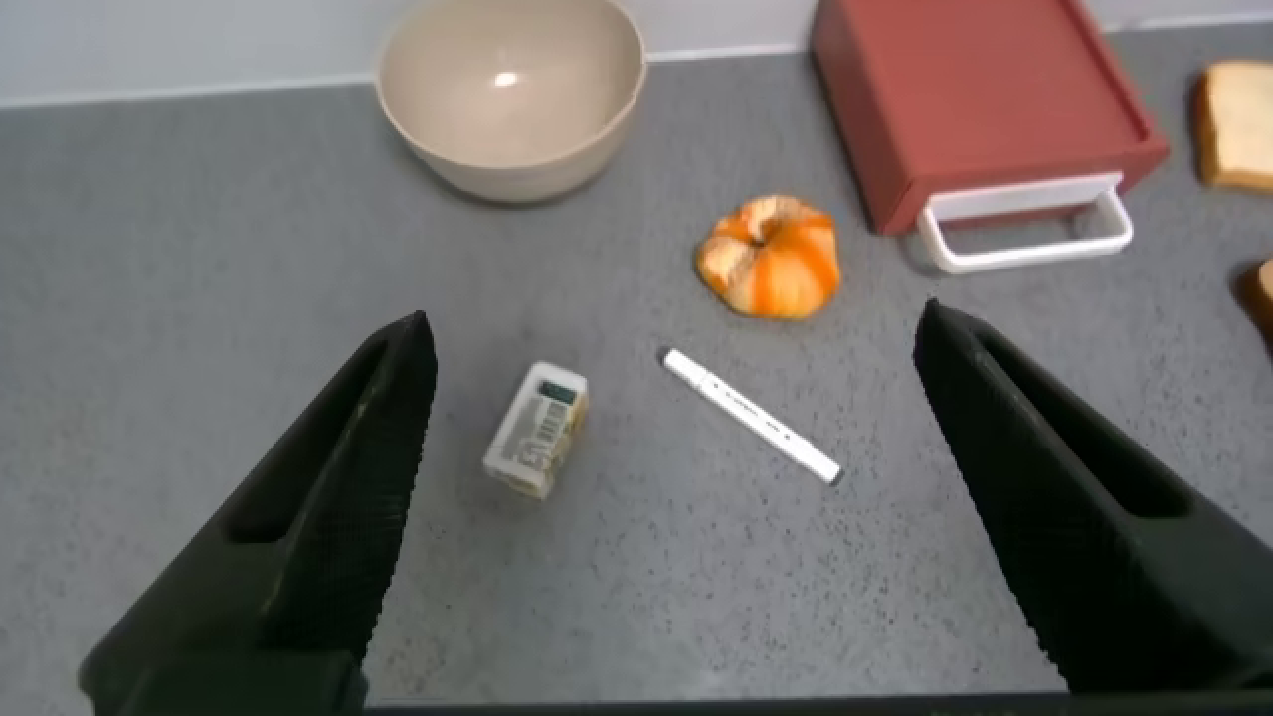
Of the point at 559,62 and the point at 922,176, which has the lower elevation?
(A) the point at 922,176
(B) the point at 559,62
B
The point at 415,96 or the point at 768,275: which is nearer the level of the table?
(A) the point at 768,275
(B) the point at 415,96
A
